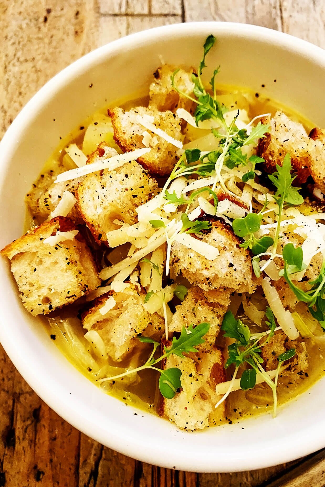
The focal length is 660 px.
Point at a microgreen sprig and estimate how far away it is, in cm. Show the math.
Position in the image: (176, 349)
Opposite edges: (100, 382), (209, 325)
Size in the image = sqrt((209 - 100)**2 + (382 - 325)**2) = 123 px
Real size ~ 4.8 cm
Depth = focal length * real size / size in the image = 660 * 4.8 / 123 = 25.8 cm
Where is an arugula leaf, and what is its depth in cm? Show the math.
Position in the image: (285, 183)
Opposite edges: (285, 154), (291, 204)
Size in the image = sqrt((291 - 285)**2 + (204 - 154)**2) = 50 px
Real size ~ 2.0 cm
Depth = focal length * real size / size in the image = 660 * 2.0 / 50 = 26.4 cm
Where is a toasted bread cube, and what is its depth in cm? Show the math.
Position in the image: (112, 194)
Opposite edges: (91, 232), (131, 160)
Size in the image = sqrt((131 - 91)**2 + (232 - 160)**2) = 82 px
Real size ~ 3.3 cm
Depth = focal length * real size / size in the image = 660 * 3.3 / 82 = 26.6 cm
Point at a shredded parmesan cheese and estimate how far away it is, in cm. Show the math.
Position in the image: (101, 165)
Opposite edges: (54, 181), (149, 149)
Size in the image = sqrt((149 - 54)**2 + (181 - 149)**2) = 100 px
Real size ~ 4.1 cm
Depth = focal length * real size / size in the image = 660 * 4.1 / 100 = 27.1 cm
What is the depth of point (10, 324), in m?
0.255
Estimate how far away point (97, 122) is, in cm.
30.0
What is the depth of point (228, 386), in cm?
26.2
